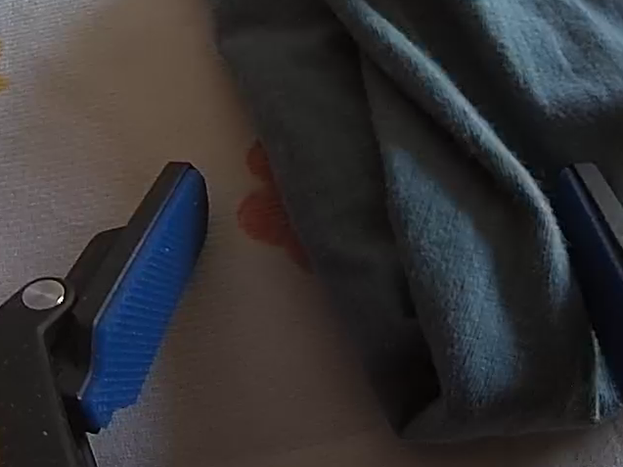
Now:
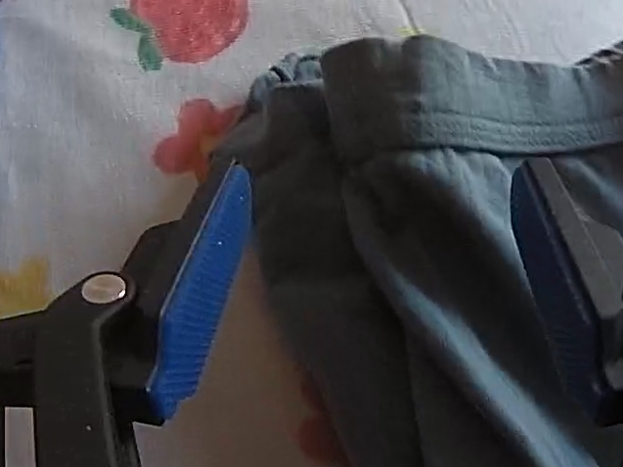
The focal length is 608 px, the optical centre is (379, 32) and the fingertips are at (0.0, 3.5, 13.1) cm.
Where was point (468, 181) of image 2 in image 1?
out of view
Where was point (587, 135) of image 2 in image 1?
out of view
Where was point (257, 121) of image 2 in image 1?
out of view
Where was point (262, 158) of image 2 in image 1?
out of view
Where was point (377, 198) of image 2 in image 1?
out of view
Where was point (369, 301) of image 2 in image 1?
[323, 46]
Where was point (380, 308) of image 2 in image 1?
[336, 48]
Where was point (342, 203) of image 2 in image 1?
out of view
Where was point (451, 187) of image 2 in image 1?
out of view
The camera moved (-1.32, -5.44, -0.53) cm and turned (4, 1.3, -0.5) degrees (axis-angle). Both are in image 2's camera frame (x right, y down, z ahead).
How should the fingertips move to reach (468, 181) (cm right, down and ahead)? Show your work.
Match in image 1: out of view, so can't triangulate
Estimated depth ≈ 14.4 cm
Right of the camera = (x − centre x) × depth ÷ focal length = (468 − 379) × 14.4 ÷ 608 = 2.1 cm
Down from the camera = (y − centre y) × depth ÷ focal length = (181 − 32) × 14.4 ÷ 608 = 3.5 cm
Offset = (right, down, depth) − fingertips = (2.1, 3.5, 14.4) − (0.0, 3.5, 13.1) = (2.1, 0.0, 1.3) cm
Between the fingers? maybe
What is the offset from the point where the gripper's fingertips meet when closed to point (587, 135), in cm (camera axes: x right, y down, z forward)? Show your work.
Match in image 1: out of view, so can't triangulate
Estimated depth ≈ 17.0 cm
Right of the camera ≈ 6.1 cm
Down from the camera ≈ 3.0 cm
Offset = (right, down, depth) − fingertips = (6.1, 3.0, 17.0) − (0.0, 3.5, 13.1) = (6.1, -0.5, 3.9) cm
Between the fingers? no
